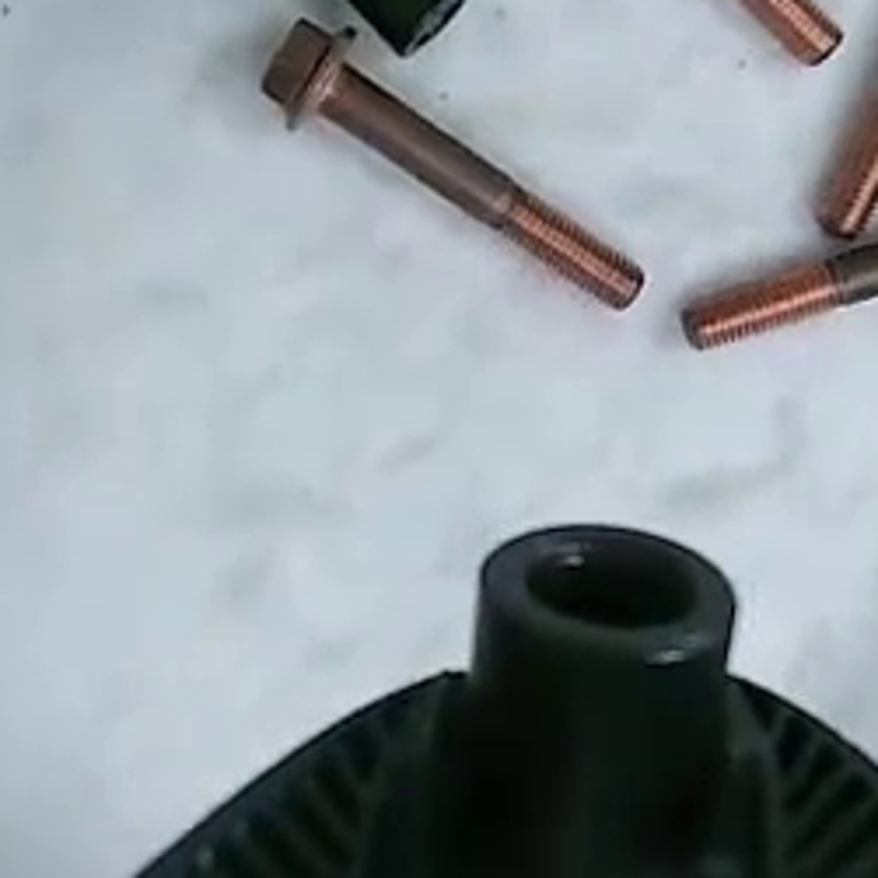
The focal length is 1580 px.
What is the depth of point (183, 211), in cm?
26.7
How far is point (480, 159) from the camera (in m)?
0.270
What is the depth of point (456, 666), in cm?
27.6
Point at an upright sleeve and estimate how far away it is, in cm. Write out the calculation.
Location: (589, 827)
Edge pixels: (439, 768), (762, 807)
Size in pixels = sqrt((762 - 439)^2 + (807 - 768)^2) = 325 px
True size: about 2.5 cm
Distance from the camera = focal length * true size / size in pixels = 1580 * 2.5 / 325 = 12.2 cm
